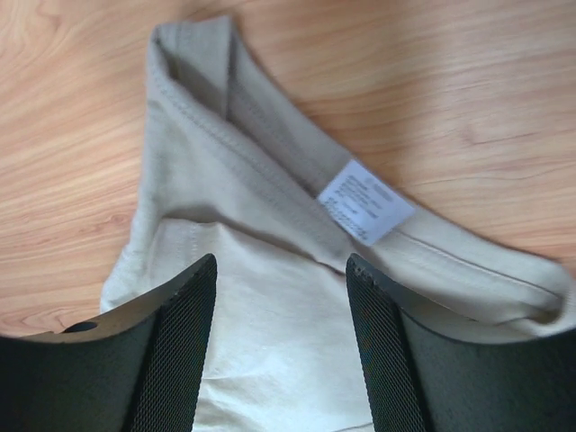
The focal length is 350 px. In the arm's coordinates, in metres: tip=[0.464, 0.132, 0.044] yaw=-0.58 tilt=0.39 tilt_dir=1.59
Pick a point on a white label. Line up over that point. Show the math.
White label: pixel (364, 202)
Where the gripper would land: (289, 240)
Error right in the image ≈ 0.031 m
Error up in the image ≈ 0.025 m
Image right, in the arm's axes = (cos(yaw), sin(yaw)) = (cos(-0.58), sin(-0.58)) = (0.836, -0.548)
Image up, in the arm's axes = (-sin(yaw), cos(yaw)) = (0.548, 0.836)
Move = error right * image right + error up * image up = 0.031 * (0.836, -0.548) + 0.025 * (0.548, 0.836) = (0.040, 0.004) m
New position = tip + move = (0.464, 0.132) + (0.040, 0.004) = (0.504, 0.136) m
Length of the move = sqrt(0.040^2 + 0.004^2) = 0.040 m
Lined up before moving (within 0.02 m)? 0.040 >= 0.02, so no
